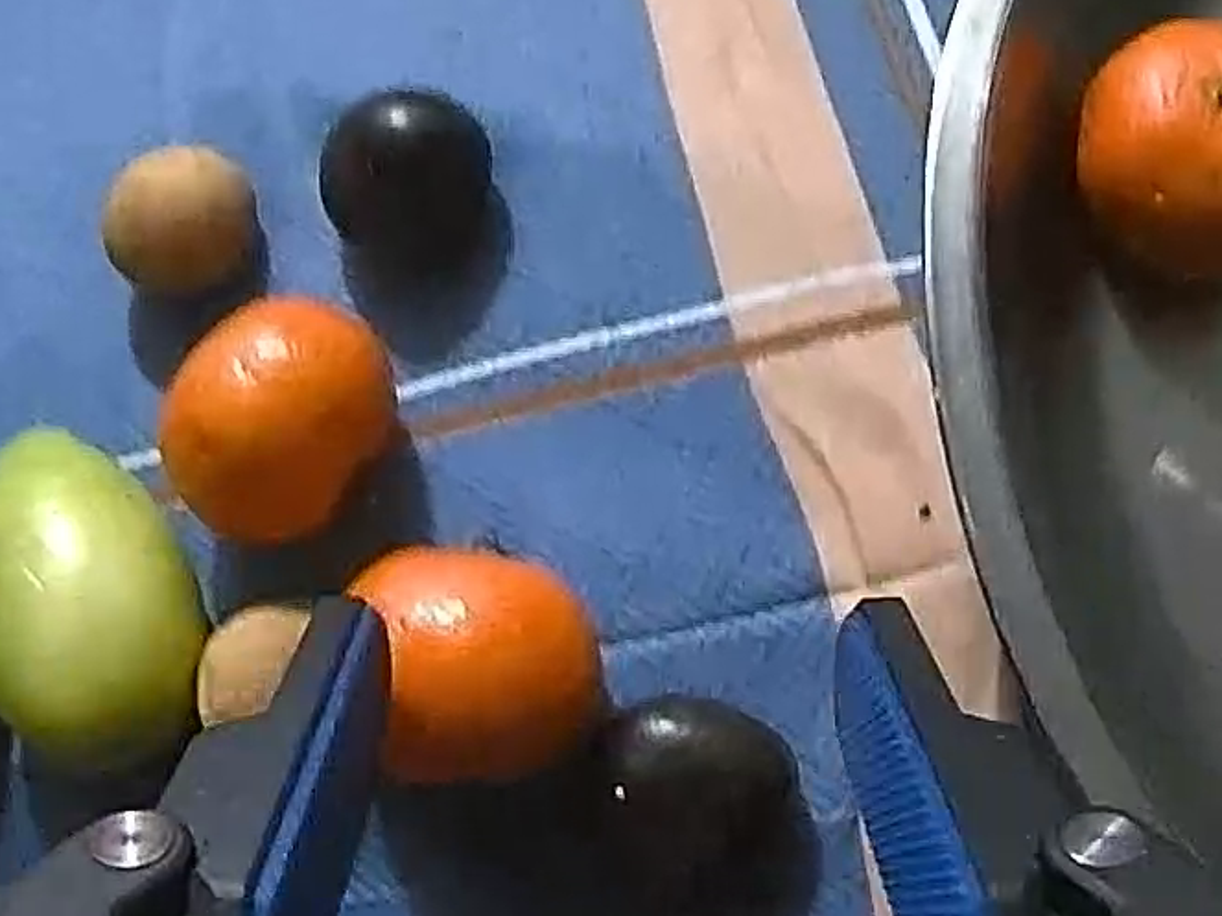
Prompt: Does the small dark fruit at 406,163 measure less than 0.05 meters from side to side?
1) No
2) Yes
Response: 2

Prompt: From this vantage point, how far off is the small dark fruit at 406,163?
1) 0.167 meters
2) 0.092 meters
Response: 1

